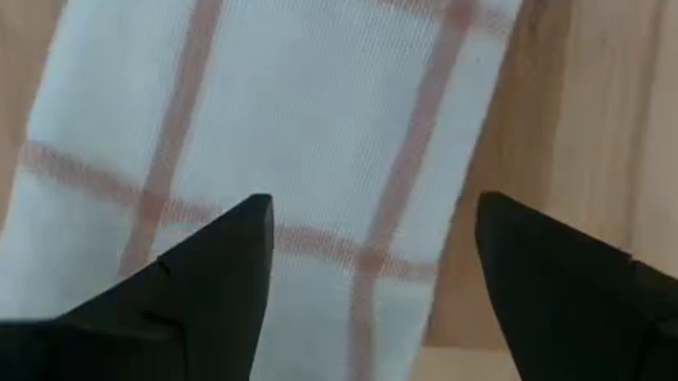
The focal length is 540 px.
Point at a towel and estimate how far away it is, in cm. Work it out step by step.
Position in the image: (289, 10)
Opposite edges: (62, 14), (473, 141)
Apparent size = √((473 - 62)² + (141 - 14)²) = 430 px
True size ≈ 11.5 cm
Distance = focal length × true size / apparent size = 540 × 11.5 / 430 = 14.4 cm
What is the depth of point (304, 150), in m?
0.146
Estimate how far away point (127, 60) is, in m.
0.138
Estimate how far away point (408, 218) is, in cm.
15.2
